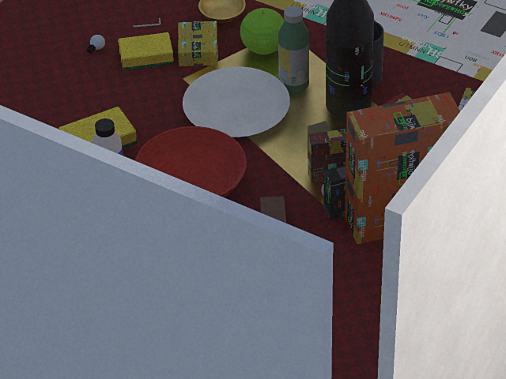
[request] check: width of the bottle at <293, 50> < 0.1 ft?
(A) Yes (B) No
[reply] (B)
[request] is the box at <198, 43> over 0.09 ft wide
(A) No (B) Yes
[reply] (B)
